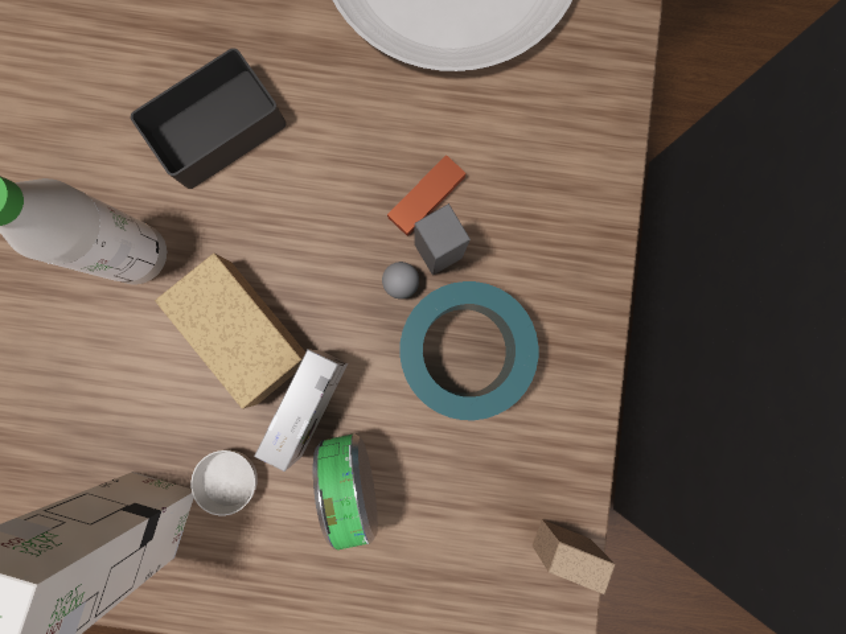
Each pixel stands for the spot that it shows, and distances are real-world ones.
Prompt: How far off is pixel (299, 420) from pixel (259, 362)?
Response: 62mm

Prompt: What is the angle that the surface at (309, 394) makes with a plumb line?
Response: 90 degrees

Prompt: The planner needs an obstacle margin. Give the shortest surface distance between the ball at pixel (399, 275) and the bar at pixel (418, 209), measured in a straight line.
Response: 27mm

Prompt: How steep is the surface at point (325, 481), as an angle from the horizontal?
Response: 24 degrees

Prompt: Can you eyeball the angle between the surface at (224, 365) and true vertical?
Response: 90 degrees

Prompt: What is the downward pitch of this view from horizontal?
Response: 85 degrees

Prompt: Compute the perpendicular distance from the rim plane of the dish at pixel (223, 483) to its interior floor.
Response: 15mm

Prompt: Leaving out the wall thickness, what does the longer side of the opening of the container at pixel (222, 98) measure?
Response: 107mm

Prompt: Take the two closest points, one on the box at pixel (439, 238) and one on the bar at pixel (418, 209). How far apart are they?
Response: 11mm

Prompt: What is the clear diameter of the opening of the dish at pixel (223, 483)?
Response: 52mm

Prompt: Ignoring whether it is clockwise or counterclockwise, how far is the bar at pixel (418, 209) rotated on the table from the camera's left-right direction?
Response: 46 degrees

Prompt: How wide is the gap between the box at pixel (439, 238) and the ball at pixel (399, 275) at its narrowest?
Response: 12mm

